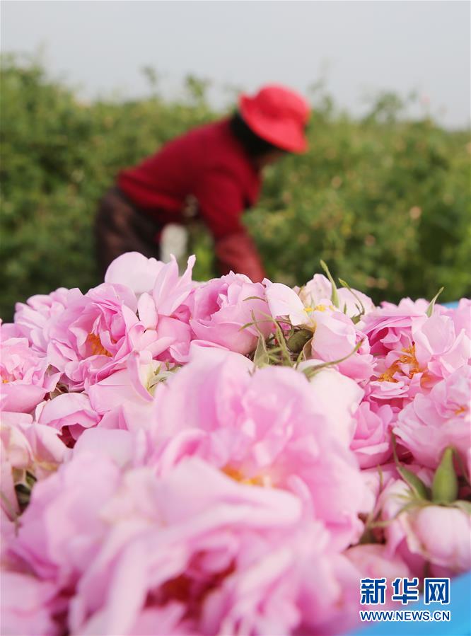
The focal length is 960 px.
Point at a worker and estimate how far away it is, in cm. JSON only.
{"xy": [204, 182], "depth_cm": 337.7}
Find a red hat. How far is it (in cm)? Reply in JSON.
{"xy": [277, 117], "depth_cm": 351.4}
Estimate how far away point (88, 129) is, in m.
4.629
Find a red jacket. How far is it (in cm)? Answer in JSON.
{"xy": [207, 183], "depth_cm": 336.2}
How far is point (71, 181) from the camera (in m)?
4.643
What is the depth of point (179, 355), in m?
1.547
